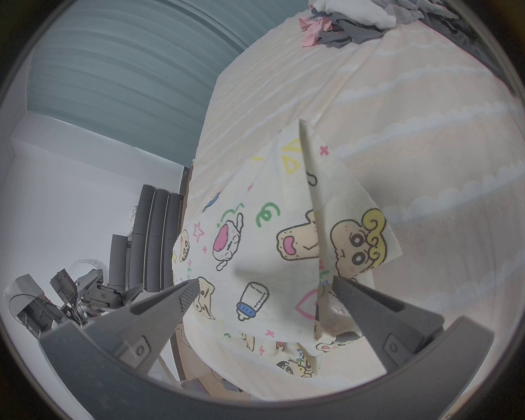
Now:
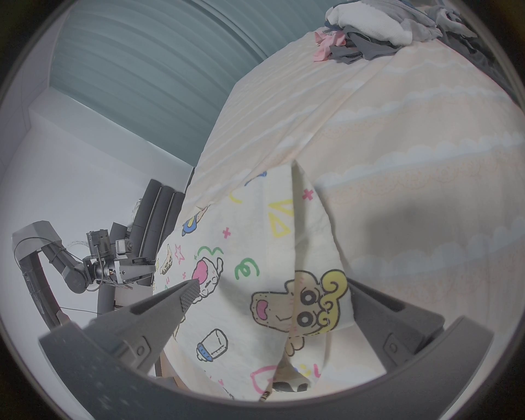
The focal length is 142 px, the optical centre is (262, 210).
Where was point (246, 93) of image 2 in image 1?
[235, 83]
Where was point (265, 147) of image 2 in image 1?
[273, 130]
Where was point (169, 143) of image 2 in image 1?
[157, 145]
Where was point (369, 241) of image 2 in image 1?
[389, 193]
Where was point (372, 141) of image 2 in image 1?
[375, 115]
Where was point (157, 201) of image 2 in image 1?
[153, 206]
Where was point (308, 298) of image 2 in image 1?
[356, 240]
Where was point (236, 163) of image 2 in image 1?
[244, 149]
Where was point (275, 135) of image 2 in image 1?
[281, 118]
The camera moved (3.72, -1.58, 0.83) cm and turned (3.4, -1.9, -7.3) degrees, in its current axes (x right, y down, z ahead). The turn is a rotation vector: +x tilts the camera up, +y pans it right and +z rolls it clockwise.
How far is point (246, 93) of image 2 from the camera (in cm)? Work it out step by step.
In image 1: (235, 83)
Lens distortion: too large to triangulate
Estimated depth ≈ 48.2 cm
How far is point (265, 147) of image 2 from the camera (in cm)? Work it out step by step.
In image 1: (273, 130)
Lens distortion: too large to triangulate
Estimated depth ≈ 21.4 cm
